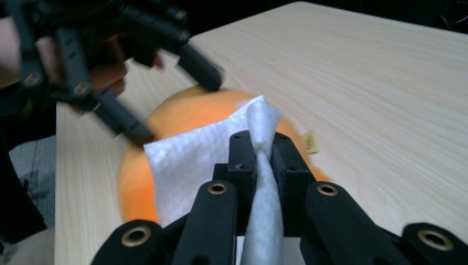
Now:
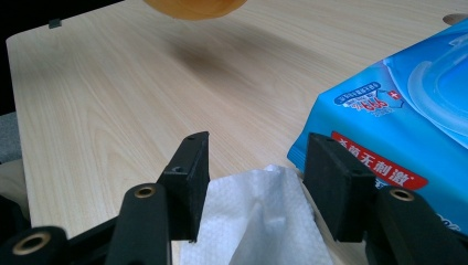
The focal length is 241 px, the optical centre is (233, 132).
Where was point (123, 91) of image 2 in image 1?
hidden
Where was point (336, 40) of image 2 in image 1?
[430, 119]
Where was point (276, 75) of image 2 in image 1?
[359, 172]
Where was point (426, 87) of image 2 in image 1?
out of view
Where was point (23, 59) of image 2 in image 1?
[69, 115]
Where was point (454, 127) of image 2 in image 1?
out of view
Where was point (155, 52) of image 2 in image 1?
hidden
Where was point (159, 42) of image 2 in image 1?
hidden
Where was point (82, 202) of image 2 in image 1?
out of view
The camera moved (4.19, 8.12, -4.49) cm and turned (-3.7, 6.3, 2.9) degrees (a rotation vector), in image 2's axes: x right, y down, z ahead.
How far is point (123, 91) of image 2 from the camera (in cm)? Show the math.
Match in image 1: hidden, so can't triangulate
Depth by eye ≈ 28.6 cm
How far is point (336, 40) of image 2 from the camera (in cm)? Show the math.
Match in image 1: (430, 119)
Lens distortion: small
With the camera's turn undone = (430, 119) rotated by (3.7, -6.3, -2.9) degrees = (389, 96)
Shift in y = 96 − 40 = 56 px
Pixels from centre = 96 − 132 = -36 px
Depth = (focal length × move down − pixels from centre × move ahead) / shift = (241 × 8.12 − (-36) × (-4.49)) / 56 = (1956.92 − 161.64) / 56 = 1795.28 / 56 = 32.1 cm
